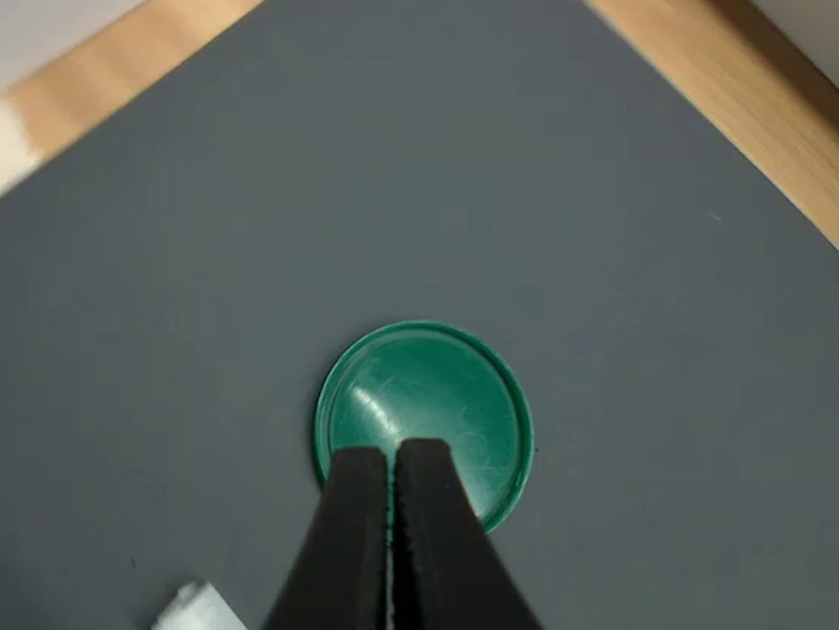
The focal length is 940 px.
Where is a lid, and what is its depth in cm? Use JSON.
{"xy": [437, 380], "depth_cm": 36.7}
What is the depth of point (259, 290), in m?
0.365
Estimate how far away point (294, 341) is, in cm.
36.2
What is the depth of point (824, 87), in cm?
45.4
